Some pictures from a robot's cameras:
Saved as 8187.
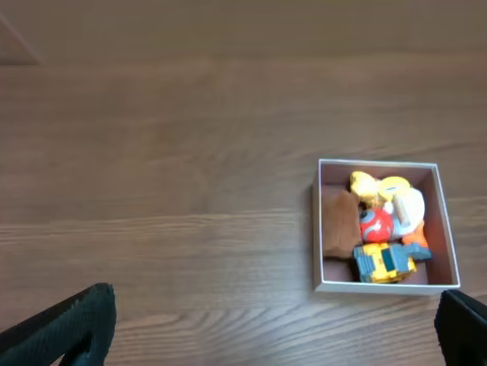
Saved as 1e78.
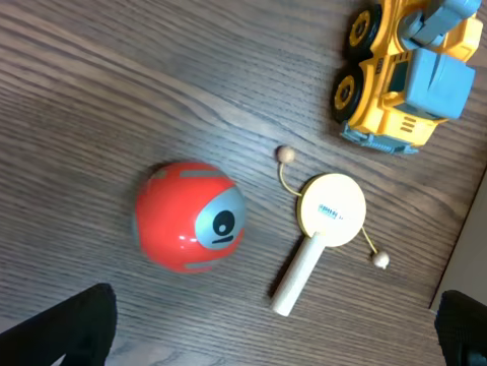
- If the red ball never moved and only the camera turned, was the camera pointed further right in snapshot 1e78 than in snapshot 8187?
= yes
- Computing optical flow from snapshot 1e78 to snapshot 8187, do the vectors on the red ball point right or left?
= right
